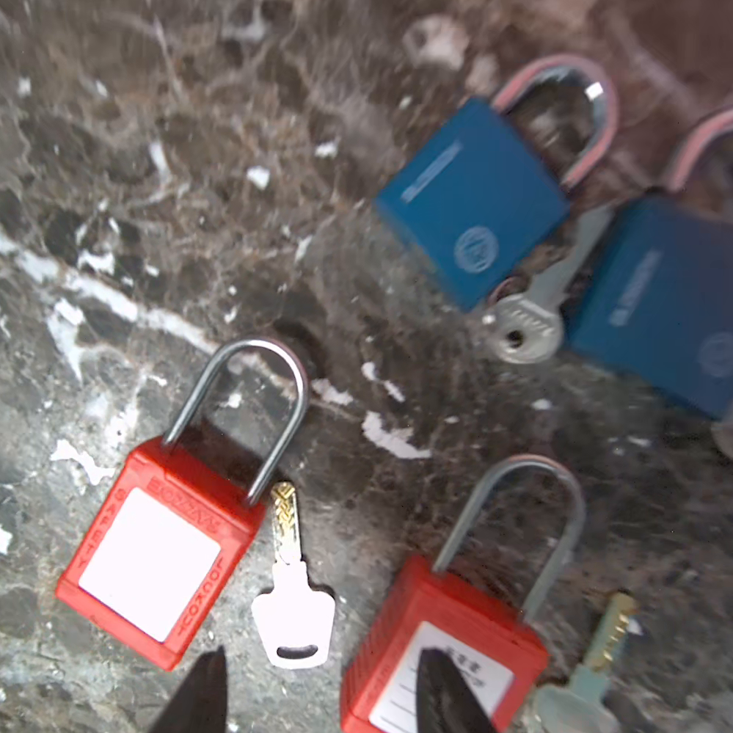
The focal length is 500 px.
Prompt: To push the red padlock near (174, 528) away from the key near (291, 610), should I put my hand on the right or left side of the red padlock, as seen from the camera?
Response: Right.

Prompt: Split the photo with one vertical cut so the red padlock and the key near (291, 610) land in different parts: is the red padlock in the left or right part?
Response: Left.

